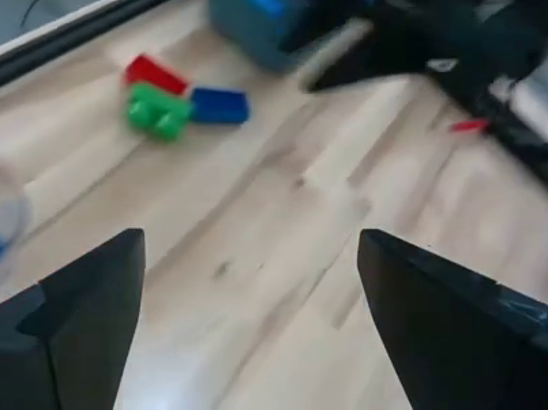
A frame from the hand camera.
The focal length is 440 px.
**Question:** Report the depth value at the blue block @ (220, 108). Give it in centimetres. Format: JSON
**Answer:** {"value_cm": 48.9}

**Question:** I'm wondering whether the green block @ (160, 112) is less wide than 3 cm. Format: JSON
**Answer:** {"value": false}

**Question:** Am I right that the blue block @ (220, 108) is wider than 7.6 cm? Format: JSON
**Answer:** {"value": false}

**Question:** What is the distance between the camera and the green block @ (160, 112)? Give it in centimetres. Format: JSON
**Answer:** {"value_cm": 45.2}

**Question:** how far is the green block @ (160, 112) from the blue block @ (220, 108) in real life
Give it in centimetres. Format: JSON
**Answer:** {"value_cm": 7.3}

